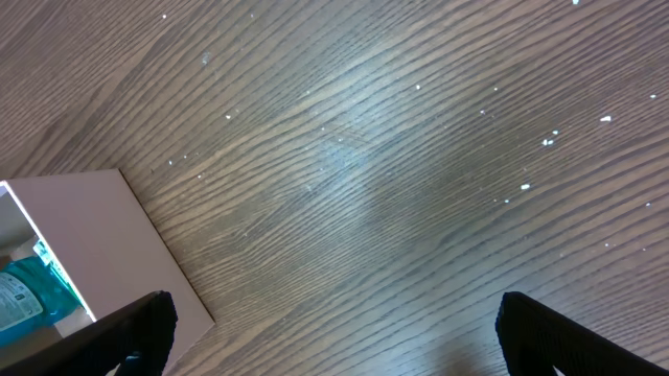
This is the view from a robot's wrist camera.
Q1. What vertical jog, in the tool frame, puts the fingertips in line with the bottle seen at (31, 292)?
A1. down: 6.3 in

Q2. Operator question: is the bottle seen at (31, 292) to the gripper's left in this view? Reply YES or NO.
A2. YES

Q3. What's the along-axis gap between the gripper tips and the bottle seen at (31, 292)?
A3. 7.2 in

